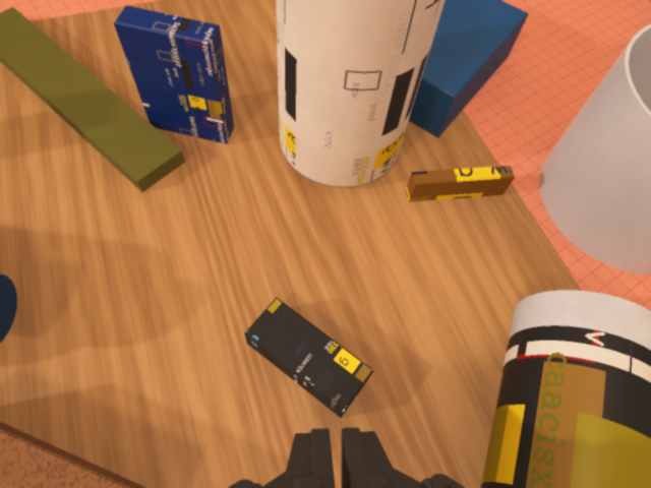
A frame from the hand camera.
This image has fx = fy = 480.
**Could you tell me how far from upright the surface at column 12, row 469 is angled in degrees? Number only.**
90

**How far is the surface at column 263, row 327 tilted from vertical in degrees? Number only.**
90

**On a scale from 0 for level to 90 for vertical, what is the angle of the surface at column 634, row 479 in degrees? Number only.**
11

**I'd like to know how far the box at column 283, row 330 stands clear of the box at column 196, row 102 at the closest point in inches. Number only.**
3.9

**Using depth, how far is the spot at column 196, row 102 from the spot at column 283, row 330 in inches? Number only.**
4.8

